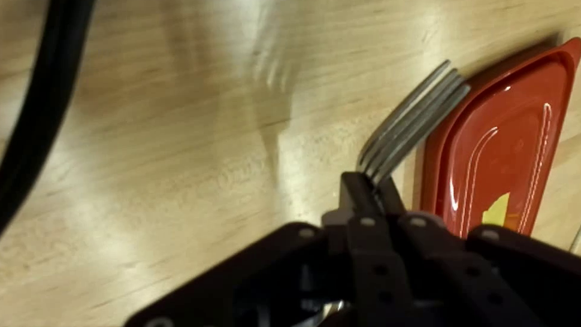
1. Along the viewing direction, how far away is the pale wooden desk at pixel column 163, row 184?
Approx. 17.8 centimeters.
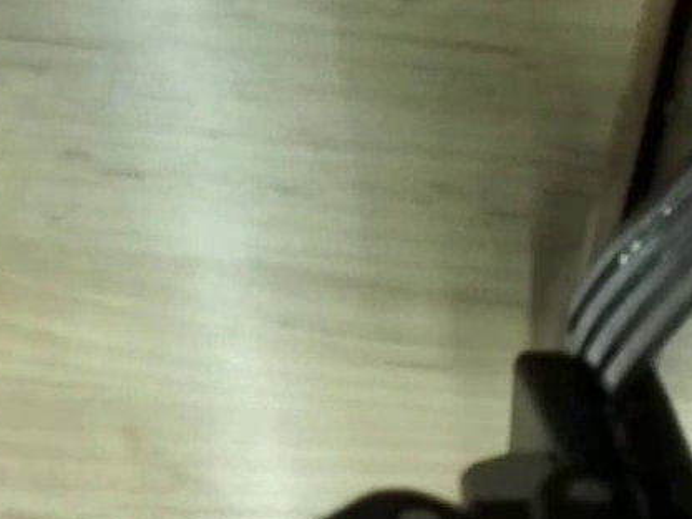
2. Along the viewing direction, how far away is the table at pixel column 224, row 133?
Approx. 17.1 centimeters.
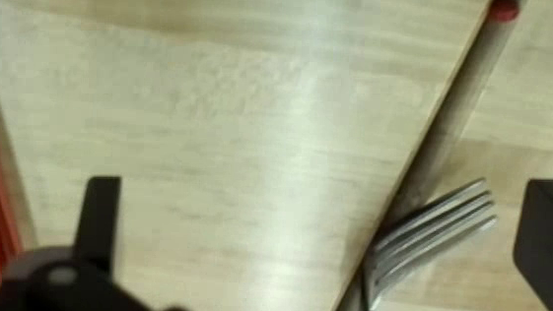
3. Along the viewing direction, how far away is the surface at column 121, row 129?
Approx. 22.4 centimeters.
